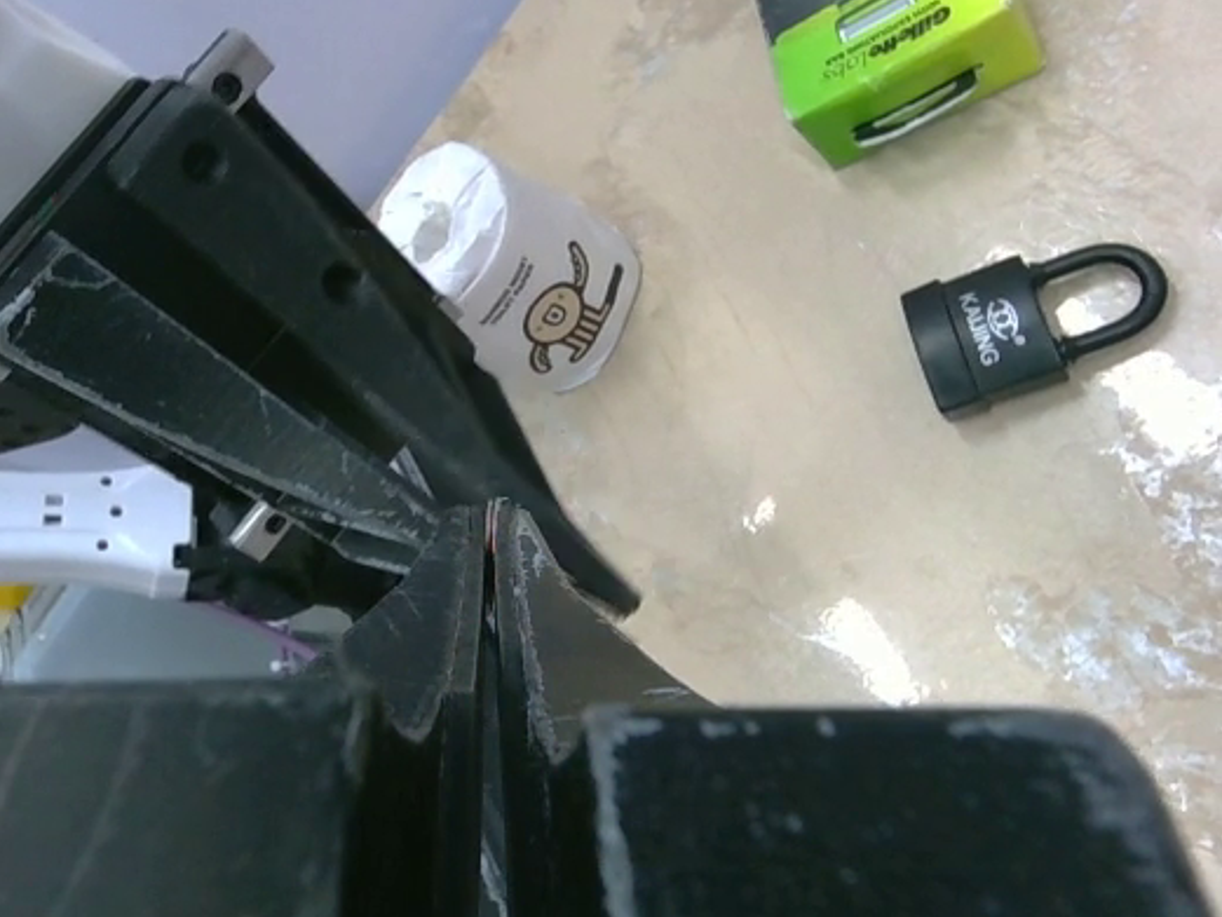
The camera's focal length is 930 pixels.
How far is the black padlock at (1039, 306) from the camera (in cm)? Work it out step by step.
Physical size: about 4.9 cm
Endpoints: (1023, 261), (1064, 378)
Apparent size = sqrt((1064 - 1023)^2 + (378 - 261)^2) = 124 px
Depth = focal length * physical size / apparent size = 930 * 4.9 / 124 = 36.8 cm
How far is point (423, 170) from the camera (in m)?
0.500
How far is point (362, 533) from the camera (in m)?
0.212
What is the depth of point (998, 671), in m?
0.353
